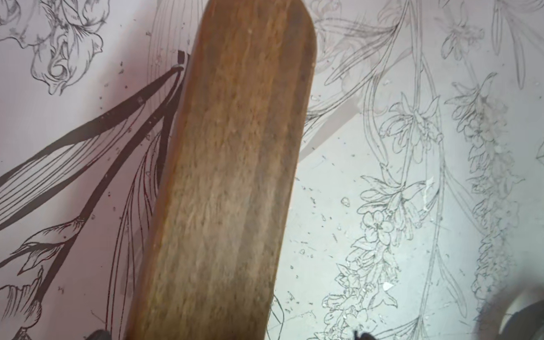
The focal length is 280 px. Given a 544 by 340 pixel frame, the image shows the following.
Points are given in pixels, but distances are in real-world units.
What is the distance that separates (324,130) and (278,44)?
0.099m

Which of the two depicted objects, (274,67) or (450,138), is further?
(450,138)

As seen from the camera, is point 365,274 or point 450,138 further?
point 450,138

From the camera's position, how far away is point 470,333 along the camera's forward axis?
20.2 cm

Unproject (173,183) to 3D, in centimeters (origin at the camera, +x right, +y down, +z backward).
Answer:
(-3.3, 0.4, -9.0)

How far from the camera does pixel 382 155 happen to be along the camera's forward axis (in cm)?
20.9

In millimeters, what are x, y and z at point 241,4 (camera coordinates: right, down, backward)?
(-12, -57, -107)

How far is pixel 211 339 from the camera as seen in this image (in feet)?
0.288

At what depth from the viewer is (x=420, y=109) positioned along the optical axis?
0.221 meters

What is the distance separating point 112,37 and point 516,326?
1.032 ft

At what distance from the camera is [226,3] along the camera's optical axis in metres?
0.105

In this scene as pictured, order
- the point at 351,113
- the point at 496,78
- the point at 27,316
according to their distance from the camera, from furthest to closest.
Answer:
the point at 496,78 > the point at 351,113 > the point at 27,316

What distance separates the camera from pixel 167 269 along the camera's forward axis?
86 millimetres

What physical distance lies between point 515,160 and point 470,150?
3.5 cm

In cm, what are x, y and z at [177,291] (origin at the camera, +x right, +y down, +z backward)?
(-3.1, 3.7, -8.6)

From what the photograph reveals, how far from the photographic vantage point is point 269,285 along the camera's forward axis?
0.322 ft

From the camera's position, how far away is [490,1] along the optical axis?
24.8 cm

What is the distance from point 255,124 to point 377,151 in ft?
0.430

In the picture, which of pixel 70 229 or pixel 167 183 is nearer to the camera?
pixel 167 183

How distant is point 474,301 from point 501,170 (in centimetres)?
8.9

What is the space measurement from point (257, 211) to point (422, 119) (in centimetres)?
17.0

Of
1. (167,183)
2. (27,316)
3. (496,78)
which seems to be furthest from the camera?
(496,78)

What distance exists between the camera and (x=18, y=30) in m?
0.167
